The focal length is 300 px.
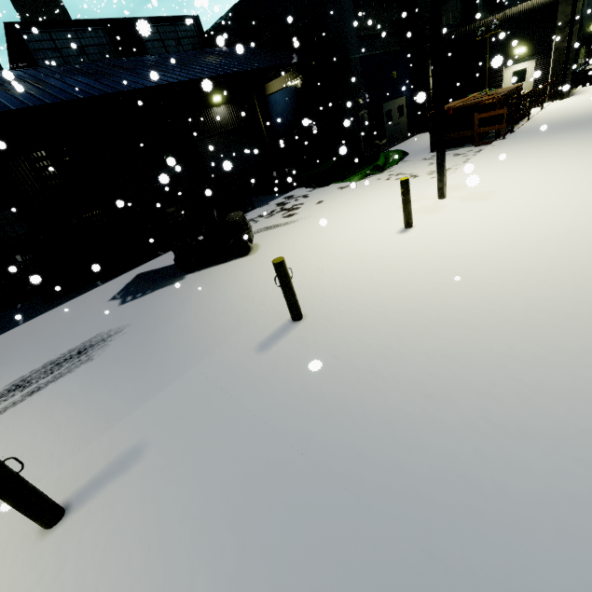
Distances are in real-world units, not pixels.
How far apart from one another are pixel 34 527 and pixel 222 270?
6475 mm

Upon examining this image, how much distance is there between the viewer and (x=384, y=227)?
7.74m

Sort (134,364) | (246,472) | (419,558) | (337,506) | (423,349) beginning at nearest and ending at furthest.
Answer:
(419,558)
(337,506)
(246,472)
(423,349)
(134,364)

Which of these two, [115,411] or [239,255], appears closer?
[115,411]

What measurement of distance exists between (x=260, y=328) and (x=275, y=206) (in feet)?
33.2

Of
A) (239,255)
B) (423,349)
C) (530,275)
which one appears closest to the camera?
(423,349)

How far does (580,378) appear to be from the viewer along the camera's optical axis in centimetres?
296

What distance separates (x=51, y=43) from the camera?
50.9 feet

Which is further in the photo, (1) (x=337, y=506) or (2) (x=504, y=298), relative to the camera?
(2) (x=504, y=298)

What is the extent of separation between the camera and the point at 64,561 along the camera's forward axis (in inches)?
111

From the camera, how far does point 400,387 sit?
3443mm

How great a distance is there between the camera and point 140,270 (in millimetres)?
11182

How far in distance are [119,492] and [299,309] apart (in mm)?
3336

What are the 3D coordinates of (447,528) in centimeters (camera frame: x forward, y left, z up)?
(227, -115, -176)

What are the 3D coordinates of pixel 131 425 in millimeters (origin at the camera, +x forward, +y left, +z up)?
(4112, 2263, -1788)

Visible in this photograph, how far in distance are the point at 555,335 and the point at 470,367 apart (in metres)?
1.08

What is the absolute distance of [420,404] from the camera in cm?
319

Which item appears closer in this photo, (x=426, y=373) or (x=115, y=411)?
(x=426, y=373)

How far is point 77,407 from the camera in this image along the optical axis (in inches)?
199

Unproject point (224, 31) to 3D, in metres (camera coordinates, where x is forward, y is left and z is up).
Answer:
(20.32, 4.88, 18.02)

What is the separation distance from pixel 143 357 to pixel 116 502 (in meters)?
3.05

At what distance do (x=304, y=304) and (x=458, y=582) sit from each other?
4.11 metres

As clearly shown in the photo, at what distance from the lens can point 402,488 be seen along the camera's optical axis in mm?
2569
